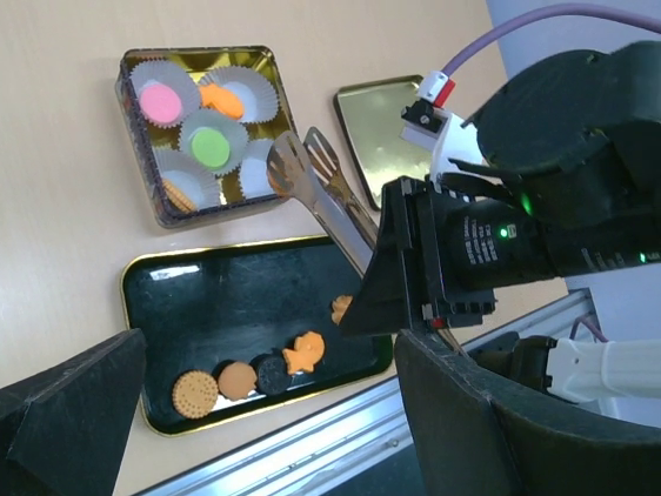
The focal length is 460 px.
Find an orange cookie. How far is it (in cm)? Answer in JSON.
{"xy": [194, 393], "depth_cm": 47.1}
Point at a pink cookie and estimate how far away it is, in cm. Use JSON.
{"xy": [160, 102], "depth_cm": 48.5}
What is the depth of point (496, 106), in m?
0.204
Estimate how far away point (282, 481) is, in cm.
51.9
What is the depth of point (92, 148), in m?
0.465
